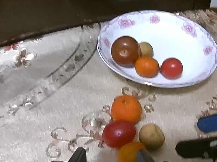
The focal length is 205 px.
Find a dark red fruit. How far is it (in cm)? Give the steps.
Pixel: (125, 51)
Endpoints: (112, 43), (138, 58)
Size in pixels = sqrt((138 - 112)^2 + (58 - 43)^2) = 30 px
Physical size: about 4.0 cm
Distance = focal length * physical size / size in pixels = 205 * 4.0 / 30 = 27.3 cm
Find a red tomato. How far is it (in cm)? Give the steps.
Pixel: (171, 68)
Endpoints: (171, 57), (171, 79)
Size in pixels = 79 - 57 = 22 px
Physical size: about 2.9 cm
Distance = focal length * physical size / size in pixels = 205 * 2.9 / 22 = 27.0 cm
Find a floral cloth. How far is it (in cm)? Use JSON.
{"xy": [14, 94], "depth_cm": 27.0}
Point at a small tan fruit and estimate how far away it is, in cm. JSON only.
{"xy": [147, 49], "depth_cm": 28.4}
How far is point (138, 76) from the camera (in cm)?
27.0
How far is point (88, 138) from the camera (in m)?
0.23
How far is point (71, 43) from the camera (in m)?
0.33
